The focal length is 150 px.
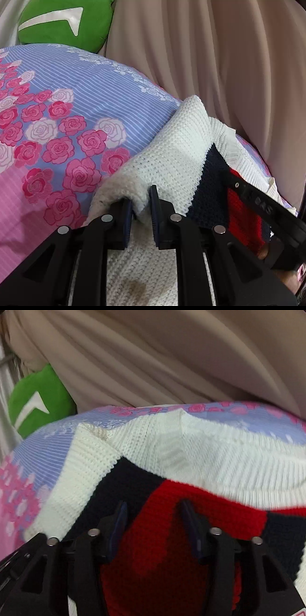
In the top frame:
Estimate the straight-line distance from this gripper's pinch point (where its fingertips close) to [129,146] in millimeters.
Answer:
51

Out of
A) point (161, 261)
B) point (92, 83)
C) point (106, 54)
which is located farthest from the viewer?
point (106, 54)

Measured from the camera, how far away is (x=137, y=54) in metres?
0.333

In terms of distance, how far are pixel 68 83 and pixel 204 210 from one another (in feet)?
0.784

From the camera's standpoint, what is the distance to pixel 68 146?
0.121 metres

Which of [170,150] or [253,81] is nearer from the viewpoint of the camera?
[170,150]

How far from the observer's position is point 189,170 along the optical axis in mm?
142

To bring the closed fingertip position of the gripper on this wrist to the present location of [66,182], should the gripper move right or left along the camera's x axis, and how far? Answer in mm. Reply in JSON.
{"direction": "left", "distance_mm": 59}

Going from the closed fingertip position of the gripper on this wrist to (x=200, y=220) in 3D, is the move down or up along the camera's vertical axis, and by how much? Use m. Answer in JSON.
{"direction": "down", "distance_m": 0.026}

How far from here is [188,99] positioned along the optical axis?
0.609 ft

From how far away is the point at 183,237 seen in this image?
0.062 m

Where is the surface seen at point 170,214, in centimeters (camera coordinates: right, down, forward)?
(1.1, 3.7, 8.2)

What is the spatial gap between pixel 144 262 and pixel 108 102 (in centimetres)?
18.2

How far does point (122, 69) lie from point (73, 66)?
0.092 meters

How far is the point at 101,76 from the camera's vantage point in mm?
201

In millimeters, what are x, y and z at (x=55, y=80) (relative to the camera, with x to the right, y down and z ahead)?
(-145, -112, 163)

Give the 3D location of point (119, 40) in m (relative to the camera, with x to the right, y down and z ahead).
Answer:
(-0.086, -0.323, 0.314)

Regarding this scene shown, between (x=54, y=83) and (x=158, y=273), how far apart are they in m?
0.257

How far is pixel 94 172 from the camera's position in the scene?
0.391 ft

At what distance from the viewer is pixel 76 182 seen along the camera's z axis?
0.106 metres

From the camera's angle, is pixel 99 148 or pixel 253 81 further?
pixel 253 81

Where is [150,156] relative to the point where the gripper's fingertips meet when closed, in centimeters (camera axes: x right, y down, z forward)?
(0.9, -3.2, -0.5)

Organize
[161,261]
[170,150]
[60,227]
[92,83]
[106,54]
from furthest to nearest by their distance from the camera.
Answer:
[106,54]
[92,83]
[170,150]
[161,261]
[60,227]

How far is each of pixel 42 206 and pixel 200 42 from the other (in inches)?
15.73

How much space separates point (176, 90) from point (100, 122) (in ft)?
0.952

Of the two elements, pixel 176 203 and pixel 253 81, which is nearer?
pixel 176 203

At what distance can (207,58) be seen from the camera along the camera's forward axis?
27.7 centimetres
